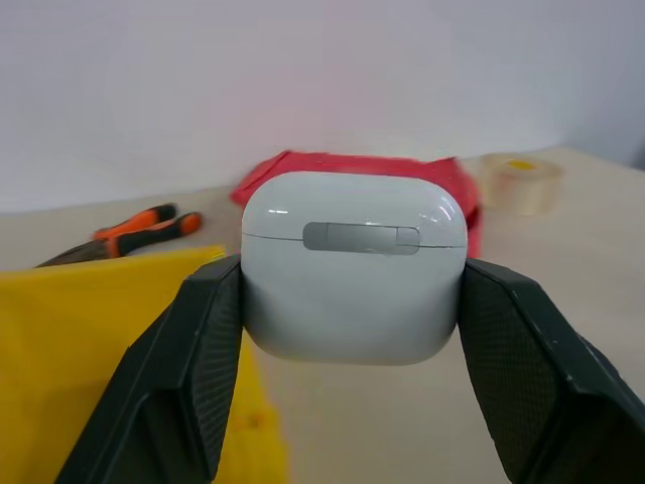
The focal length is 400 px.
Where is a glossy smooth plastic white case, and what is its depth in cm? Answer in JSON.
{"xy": [355, 257], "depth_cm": 8.7}
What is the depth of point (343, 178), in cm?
9.1
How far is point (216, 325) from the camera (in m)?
0.073
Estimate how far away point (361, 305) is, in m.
0.088
